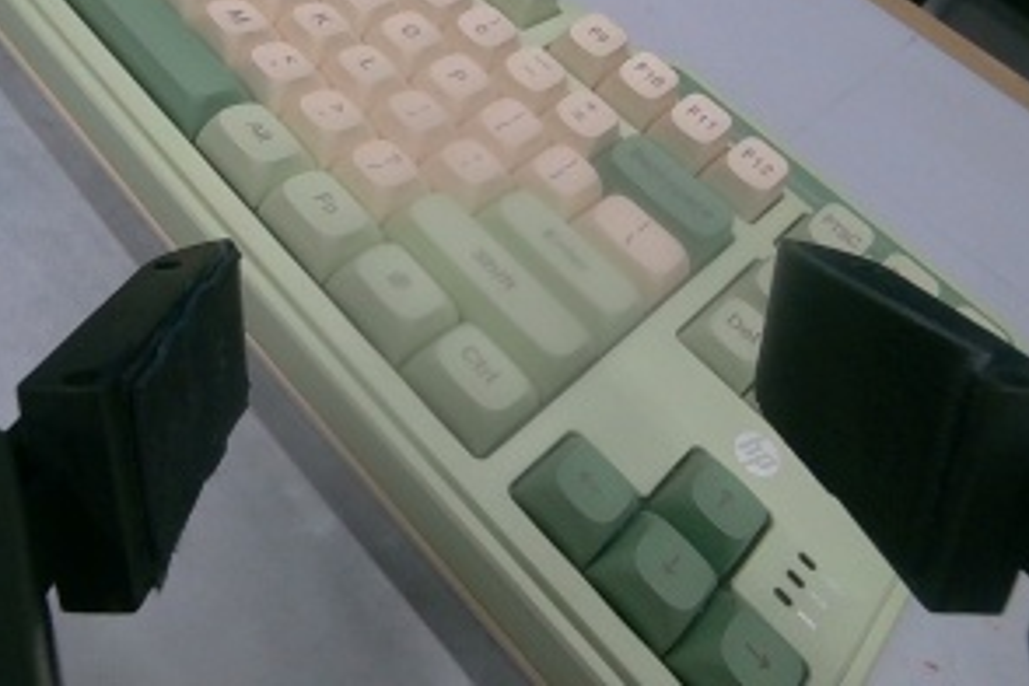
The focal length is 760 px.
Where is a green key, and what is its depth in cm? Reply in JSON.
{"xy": [575, 498], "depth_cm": 13.4}
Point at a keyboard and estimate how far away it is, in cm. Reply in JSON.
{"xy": [509, 204], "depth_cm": 17.3}
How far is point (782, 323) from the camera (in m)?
0.10
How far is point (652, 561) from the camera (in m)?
0.13
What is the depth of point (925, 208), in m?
0.28
